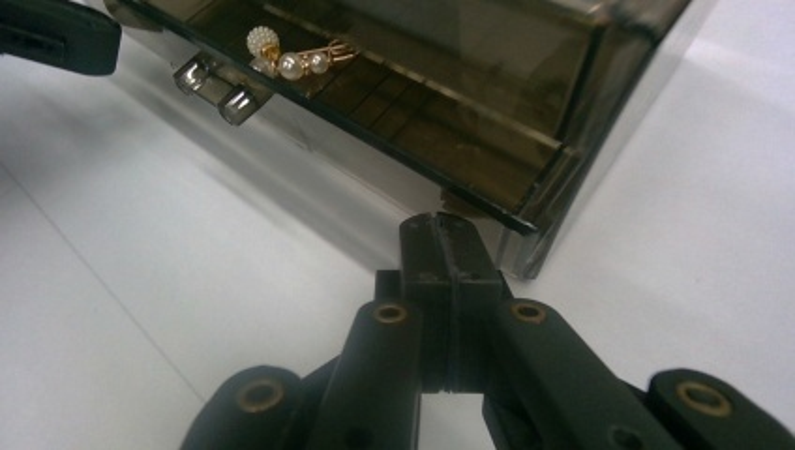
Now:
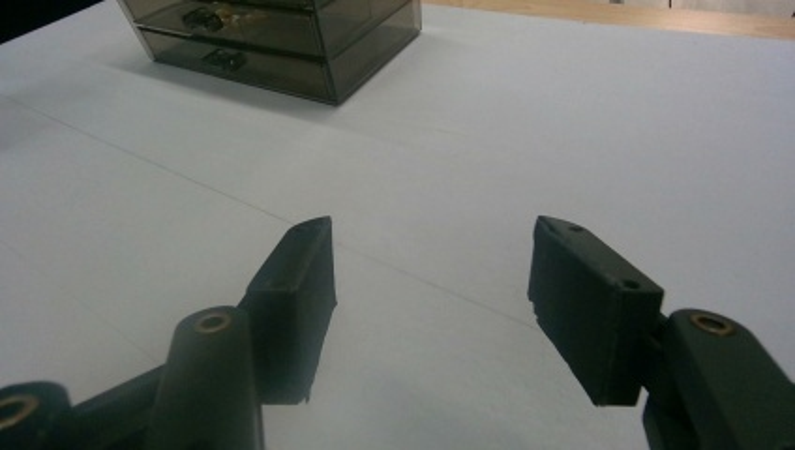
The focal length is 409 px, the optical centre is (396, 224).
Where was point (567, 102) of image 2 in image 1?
out of view
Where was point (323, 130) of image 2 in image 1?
hidden
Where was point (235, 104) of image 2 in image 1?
[316, 211]
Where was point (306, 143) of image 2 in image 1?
hidden
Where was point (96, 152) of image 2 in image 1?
[75, 300]
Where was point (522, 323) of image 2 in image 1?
out of view
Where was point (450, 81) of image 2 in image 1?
[779, 240]
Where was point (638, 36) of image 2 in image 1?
out of view
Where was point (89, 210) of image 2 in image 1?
out of view
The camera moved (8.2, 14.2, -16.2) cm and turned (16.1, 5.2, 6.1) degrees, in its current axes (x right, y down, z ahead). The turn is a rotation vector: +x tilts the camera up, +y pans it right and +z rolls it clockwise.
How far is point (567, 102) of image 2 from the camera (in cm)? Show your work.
In image 1: out of view, so can't triangulate
Depth ≈ 27.6 cm
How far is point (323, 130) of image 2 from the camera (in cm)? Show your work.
In image 1: hidden, so can't triangulate
Depth ≈ 28.5 cm
